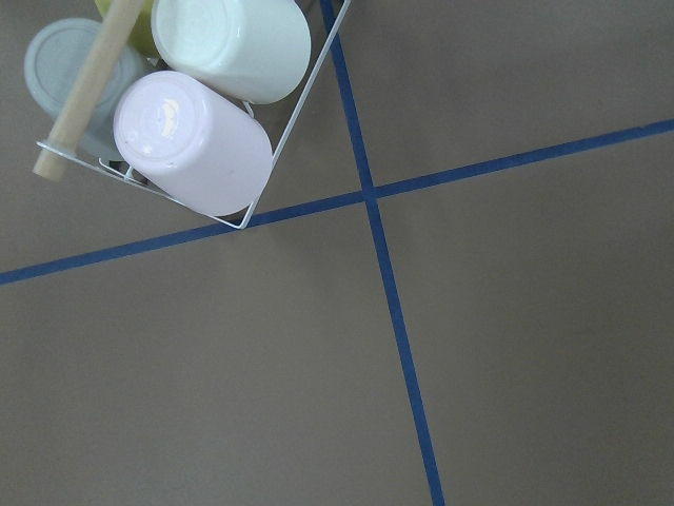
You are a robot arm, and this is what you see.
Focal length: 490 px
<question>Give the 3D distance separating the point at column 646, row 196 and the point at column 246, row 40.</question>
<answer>The point at column 646, row 196 and the point at column 246, row 40 sit about 13.6 in from each other.</answer>
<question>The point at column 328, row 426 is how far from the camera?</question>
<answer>In this image, the depth of the point at column 328, row 426 is roughly 16.4 in.</answer>
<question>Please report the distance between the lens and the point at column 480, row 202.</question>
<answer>The point at column 480, row 202 lies at roughly 16.3 in from the camera.</answer>
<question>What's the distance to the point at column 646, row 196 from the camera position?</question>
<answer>The camera is separated from the point at column 646, row 196 by 16.1 in.</answer>
